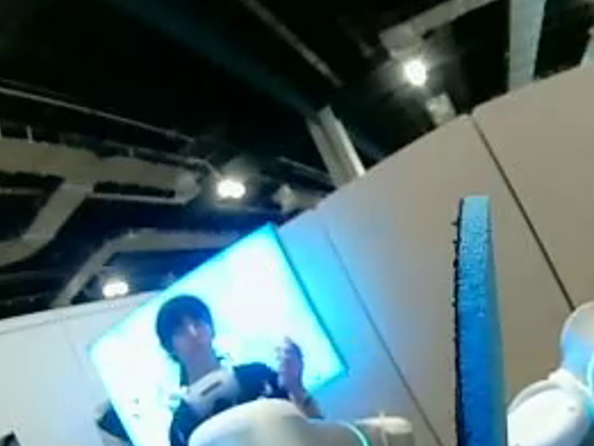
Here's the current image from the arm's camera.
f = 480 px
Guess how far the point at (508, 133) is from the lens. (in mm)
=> About 1800 millimetres.
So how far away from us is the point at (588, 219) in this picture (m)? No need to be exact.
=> About 1.64 metres.
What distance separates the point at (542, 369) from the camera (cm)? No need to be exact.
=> About 169 centimetres.
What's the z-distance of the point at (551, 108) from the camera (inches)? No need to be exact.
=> About 69 inches.
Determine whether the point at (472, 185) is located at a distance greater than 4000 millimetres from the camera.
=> No.
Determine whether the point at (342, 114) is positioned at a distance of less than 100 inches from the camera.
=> No.
